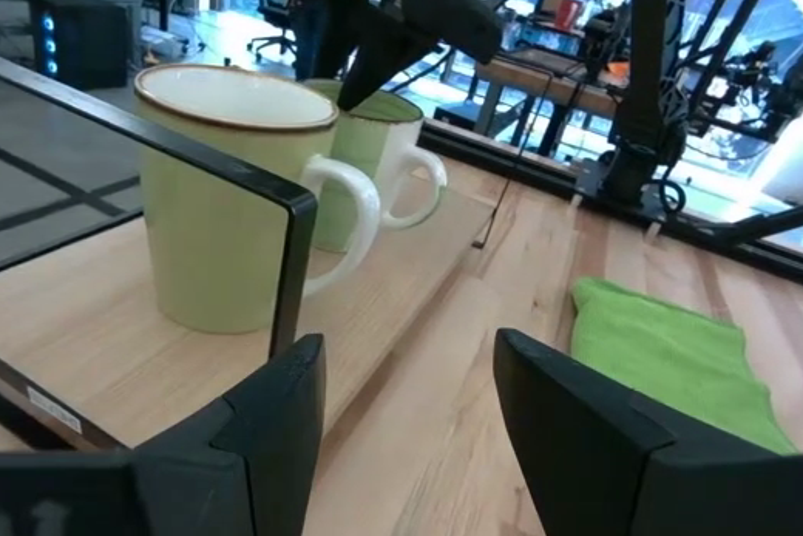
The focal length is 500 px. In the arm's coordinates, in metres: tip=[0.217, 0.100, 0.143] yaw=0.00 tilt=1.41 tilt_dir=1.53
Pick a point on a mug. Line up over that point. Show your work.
Mug: at (213, 243)
Going straight down, the gripper lands: below the image
Gap right in the image: about -0.070 m
Gap up in the image: about 0.125 m
Image right, in the arm's axes = (cos(yaw), sin(yaw)) = (cos(0.00), sin(0.00)) = (1.000, 0.000)
Image up, in the arm's axes = (-sin(yaw), cos(yaw)) = (0.000, 1.000)
Move = gap right * image right + gap up * image up = -0.070 * (1.000, 0.000) + 0.125 * (0.000, 1.000) = (-0.070, 0.125) m
Target = tip + move = (0.217, 0.100) + (-0.070, 0.125) = (0.147, 0.225) m
Length of the move = sqrt((-0.070)^2 + 0.125^2) = 0.143 m
Lined up already (within 0.02 m)? 0.143 >= 0.02, so no
